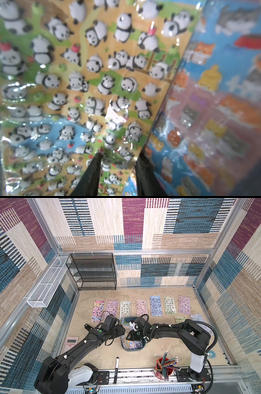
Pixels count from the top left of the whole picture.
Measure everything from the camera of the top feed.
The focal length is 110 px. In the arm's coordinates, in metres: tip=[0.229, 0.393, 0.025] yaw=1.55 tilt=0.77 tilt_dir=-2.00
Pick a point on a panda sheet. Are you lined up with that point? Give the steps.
Panda sheet: pixel (81, 73)
Going straight down, the gripper lands at: (119, 159)
Gap right in the image ≈ -0.008 m
Gap up in the image ≈ 0.066 m
Image right, in the arm's axes = (cos(yaw), sin(yaw)) = (cos(1.55), sin(1.55)) = (0.021, 1.000)
Image up, in the arm's axes = (-sin(yaw), cos(yaw)) = (-1.000, 0.021)
Move = gap right × image right + gap up × image up = -0.008 × (0.021, 1.000) + 0.066 × (-1.000, 0.021) = (-0.066, -0.007) m
Goal = tip + move = (0.229, 0.393) + (-0.066, -0.007) = (0.163, 0.386) m
Length of the move = √((-0.066)² + (-0.007)²) = 0.066 m
Lined up (within 0.02 m)? 0.066 ≥ 0.02, so no
